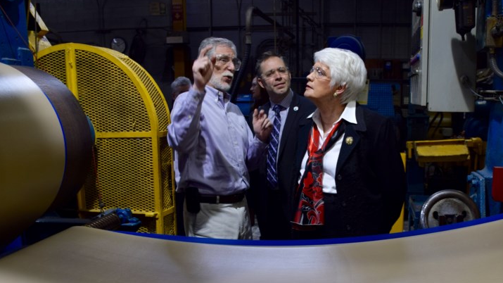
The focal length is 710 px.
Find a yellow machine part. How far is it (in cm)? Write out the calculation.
Location: (119, 133)
Edges: (83, 44), (159, 233)
Size in the image = sqrt((159 - 83)^2 + (233 - 44)^2) = 204 px
Physical size: about 115.9 cm
Distance = focal length * physical size / size in the image = 710 * 115.9 / 204 = 403.4 cm
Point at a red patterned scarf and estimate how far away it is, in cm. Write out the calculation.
Location: (314, 179)
Edges: (302, 228), (340, 120)
Size in the image = sqrt((340 - 302)^2 + (228 - 120)^2) = 114 px
Physical size: about 50.9 cm
Distance = focal length * physical size / size in the image = 710 * 50.9 / 114 = 317.0 cm
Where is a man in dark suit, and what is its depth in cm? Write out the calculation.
Location: (278, 147)
Edges: (272, 239), (281, 57)
Size in the image = sqrt((281 - 272)^2 + (239 - 57)^2) = 182 px
Physical size: about 94.7 cm
Distance = focal length * physical size / size in the image = 710 * 94.7 / 182 = 369.4 cm
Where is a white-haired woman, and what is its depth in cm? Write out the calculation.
Location: (344, 158)
Edges: (338, 49), (348, 235)
Size in the image = sqrt((348 - 338)^2 + (235 - 49)^2) = 186 px
Physical size: about 82.8 cm
Distance = focal length * physical size / size in the image = 710 * 82.8 / 186 = 316.1 cm
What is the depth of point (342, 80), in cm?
315.7
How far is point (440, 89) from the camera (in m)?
4.292
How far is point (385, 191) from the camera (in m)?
3.186
